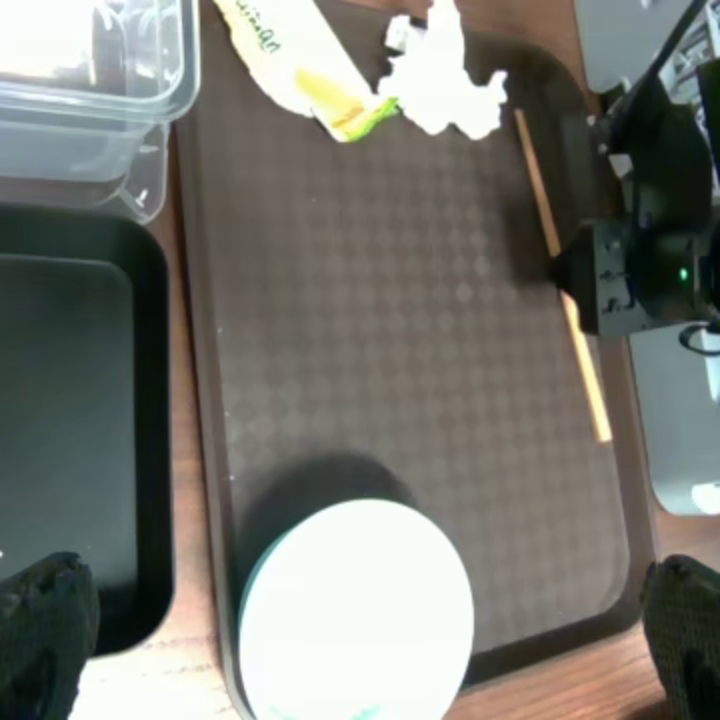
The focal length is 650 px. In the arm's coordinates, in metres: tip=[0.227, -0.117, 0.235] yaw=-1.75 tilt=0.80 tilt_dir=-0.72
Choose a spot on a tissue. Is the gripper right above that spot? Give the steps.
Tissue: at (429, 83)
Where the gripper would land: (128, 522)
Error right in the image ~ 0.146 m
Error up in the image ~ 0.258 m
Image right, in the arm's axes = (cos(yaw), sin(yaw)) = (cos(-1.75), sin(-1.75)) = (-0.178, -0.984)
Image up, in the arm's axes = (-sin(yaw), cos(yaw)) = (0.984, -0.178)
Move = error right * image right + error up * image up = 0.146 * (-0.178, -0.984) + 0.258 * (0.984, -0.178) = (0.228, -0.190) m
Goal = tip + move = (0.227, -0.117) + (0.228, -0.190) = (0.455, -0.307) m
Length of the move = sqrt(0.228**2 + (-0.190)**2) = 0.297 m
Lined up (within 0.02 m)? 0.297 >= 0.02, so no
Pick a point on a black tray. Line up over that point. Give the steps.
Black tray: at (389, 367)
Where the gripper would land: (128, 522)
Error right in the image ~ 0.137 m
Error up in the image ~ 0.088 m
Image right, in the arm's axes = (cos(yaw), sin(yaw)) = (cos(-1.75), sin(-1.75)) = (-0.178, -0.984)
Image up, in the arm's axes = (-sin(yaw), cos(yaw)) = (0.984, -0.178)
Move = error right * image right + error up * image up = 0.137 * (-0.178, -0.984) + 0.088 * (0.984, -0.178) = (0.062, -0.150) m
Goal = tip + move = (0.227, -0.117) + (0.062, -0.150) = (0.289, -0.267) m
Length of the move = sqrt(0.062**2 + (-0.150)**2) = 0.162 m
Lined up before the move (within 0.02 m)? 0.162 >= 0.02, so no
